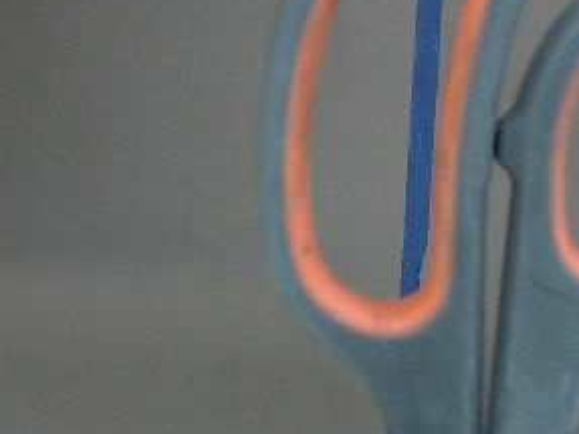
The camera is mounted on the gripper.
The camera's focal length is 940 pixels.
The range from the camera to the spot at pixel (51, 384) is 40.3 centimetres.
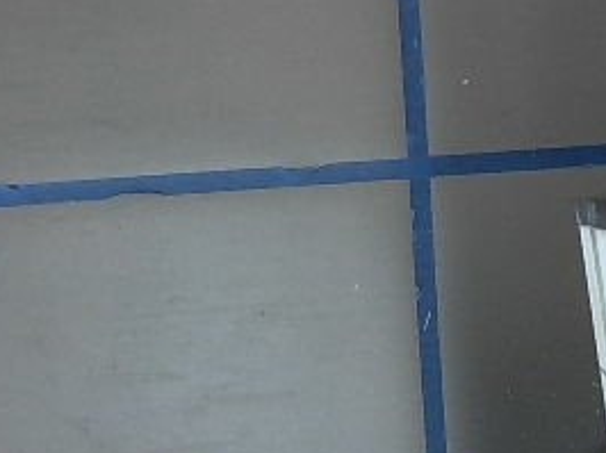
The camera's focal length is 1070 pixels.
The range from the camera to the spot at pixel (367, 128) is 49.5 centimetres.
